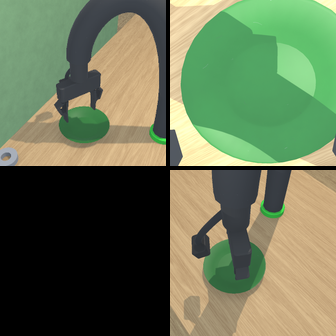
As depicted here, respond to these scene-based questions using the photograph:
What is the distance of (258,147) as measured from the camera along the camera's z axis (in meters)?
0.185

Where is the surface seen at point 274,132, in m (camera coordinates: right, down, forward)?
(0.027, 0.063, 0.188)

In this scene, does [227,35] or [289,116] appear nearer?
[227,35]

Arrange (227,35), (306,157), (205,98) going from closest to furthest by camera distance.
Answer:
(227,35), (205,98), (306,157)

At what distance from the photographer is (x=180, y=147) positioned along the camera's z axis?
0.664 ft

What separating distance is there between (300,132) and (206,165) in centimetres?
14.4

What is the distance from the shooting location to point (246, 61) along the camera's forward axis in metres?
0.157

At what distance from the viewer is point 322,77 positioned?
16.2 cm

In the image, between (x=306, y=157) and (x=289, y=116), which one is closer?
(x=289, y=116)

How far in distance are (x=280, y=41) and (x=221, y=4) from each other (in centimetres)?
6.7

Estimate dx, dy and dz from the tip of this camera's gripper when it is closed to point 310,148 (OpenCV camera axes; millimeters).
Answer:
(68, 41, 81)

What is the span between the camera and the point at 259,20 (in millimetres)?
133

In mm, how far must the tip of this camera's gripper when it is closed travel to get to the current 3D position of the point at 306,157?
156

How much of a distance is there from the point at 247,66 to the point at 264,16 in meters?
0.052

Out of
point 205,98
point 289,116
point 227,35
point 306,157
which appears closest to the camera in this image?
point 227,35

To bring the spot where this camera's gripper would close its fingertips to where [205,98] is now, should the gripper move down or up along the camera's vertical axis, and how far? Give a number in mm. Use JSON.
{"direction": "up", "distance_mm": 22}

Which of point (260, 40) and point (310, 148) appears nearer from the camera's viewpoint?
point (260, 40)

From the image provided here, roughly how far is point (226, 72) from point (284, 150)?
11.9 centimetres

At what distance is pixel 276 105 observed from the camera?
0.583 feet

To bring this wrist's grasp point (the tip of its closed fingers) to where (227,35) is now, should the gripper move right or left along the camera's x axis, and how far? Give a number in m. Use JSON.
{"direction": "left", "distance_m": 0.026}

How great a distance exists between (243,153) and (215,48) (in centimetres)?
12.8

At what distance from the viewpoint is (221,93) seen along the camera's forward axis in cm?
16.8

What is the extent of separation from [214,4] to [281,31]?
6.9cm

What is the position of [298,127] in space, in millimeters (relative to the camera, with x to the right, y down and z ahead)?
(57, 55, 184)

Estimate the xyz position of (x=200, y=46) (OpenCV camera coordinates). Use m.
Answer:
(-0.047, -0.033, 0.133)

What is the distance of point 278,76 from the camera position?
164 mm

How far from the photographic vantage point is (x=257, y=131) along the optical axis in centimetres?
18.7
